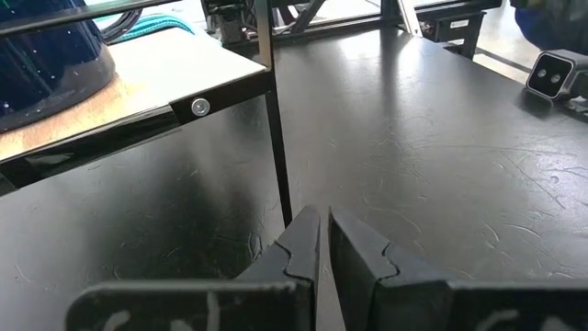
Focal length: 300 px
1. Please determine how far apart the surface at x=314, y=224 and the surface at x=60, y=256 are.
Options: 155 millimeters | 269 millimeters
269 millimeters
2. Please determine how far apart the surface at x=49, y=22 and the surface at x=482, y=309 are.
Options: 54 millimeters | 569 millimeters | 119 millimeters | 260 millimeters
119 millimeters
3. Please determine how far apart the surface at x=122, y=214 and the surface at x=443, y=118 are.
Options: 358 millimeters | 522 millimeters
358 millimeters
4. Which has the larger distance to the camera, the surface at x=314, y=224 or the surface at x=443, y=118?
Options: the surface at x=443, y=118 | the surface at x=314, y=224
the surface at x=443, y=118
